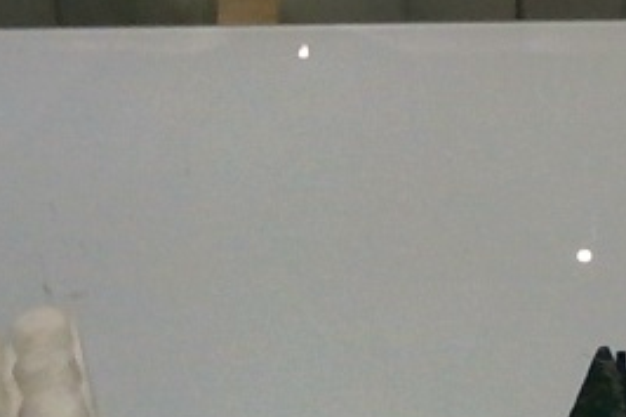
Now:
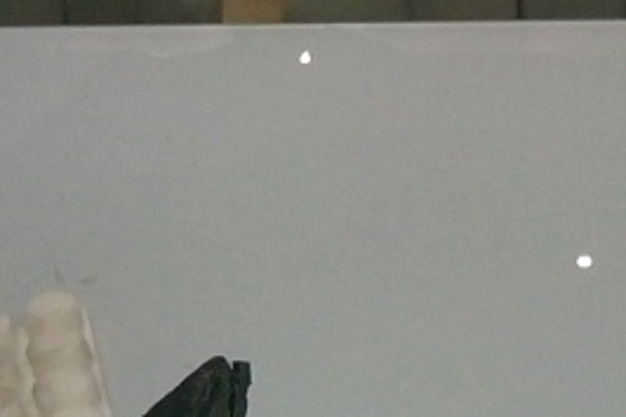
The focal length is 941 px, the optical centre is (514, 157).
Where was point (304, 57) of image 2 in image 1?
[302, 56]
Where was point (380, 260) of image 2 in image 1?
[376, 271]
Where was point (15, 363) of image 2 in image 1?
[1, 384]
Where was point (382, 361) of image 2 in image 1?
[379, 378]
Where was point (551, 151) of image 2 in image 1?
[552, 157]
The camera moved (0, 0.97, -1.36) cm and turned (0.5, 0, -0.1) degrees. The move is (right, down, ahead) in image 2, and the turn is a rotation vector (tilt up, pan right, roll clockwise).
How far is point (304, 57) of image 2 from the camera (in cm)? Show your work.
Match in image 1: (302, 56)
Lens distortion: small
With the camera's turn undone = (302, 56) rotated by (-0.5, 0, 0.1) degrees = (302, 64)
Disparity in y = 64 - 57 = 7 px, too small to triangulate
Depth ≈ 83.1 cm
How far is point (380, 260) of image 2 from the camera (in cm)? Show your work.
Match in image 1: (376, 271)
Lens distortion: small
With the camera's turn undone = (376, 271) rotated by (-0.5, 0, 0.1) degrees = (376, 279)
Disparity in y = 279 - 260 = 19 px
Pixels from centre = 279 - 157 = 122 px
Depth = (focal length × move down - pixels from centre × move ahead) / disparity = (941 × 0.97 - 122 × (-1.36)) / 19 = (912.77 - (-165.92)) / 19 = 1078.69 / 19 = 56.8 cm
